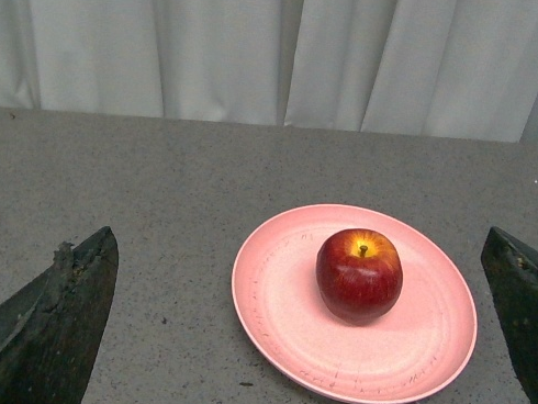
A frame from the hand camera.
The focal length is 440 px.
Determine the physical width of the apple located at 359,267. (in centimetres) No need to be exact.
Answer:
7
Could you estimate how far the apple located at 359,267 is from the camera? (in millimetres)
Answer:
371
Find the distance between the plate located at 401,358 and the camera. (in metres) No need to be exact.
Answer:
0.38
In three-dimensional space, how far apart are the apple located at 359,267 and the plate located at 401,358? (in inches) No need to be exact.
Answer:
4
